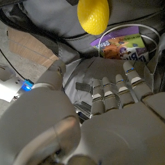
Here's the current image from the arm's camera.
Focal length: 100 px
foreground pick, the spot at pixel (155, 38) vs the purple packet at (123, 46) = the spot at pixel (155, 38)
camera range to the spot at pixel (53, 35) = 30.7cm
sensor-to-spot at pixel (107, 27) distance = 24.7cm
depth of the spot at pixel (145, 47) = 24.4cm
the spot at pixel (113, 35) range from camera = 26.2cm
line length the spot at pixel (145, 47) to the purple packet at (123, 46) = 5.7cm
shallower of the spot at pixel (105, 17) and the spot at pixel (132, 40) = the spot at pixel (105, 17)
